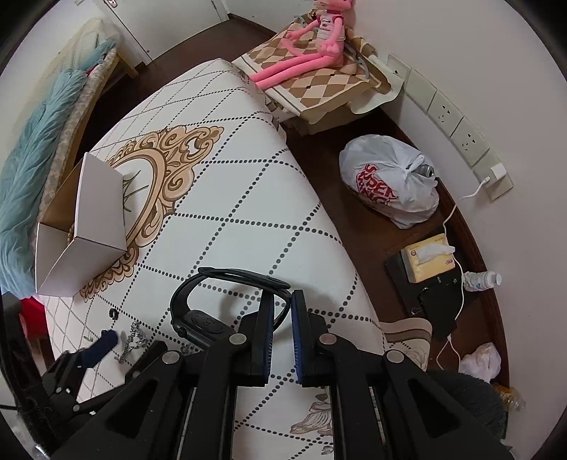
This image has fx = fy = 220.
estimated depth of the black watch at (198, 318) (inches): 4.7
estimated depth of the surface at (191, 377) (inches): 2.4
estimated depth of the surface at (312, 98) (inches): 18.7
estimated depth of the surface at (411, 248) (inches): 18.4
estimated depth of the surface at (123, 338) (inches): 6.9
estimated depth of the surface at (233, 92) (inches): 8.7
farther from viewpoint the surface at (152, 175) vs the surface at (324, 364): surface at (152, 175)
Distance (the surface at (324, 364), the black watch at (198, 318)) (inches): 3.2
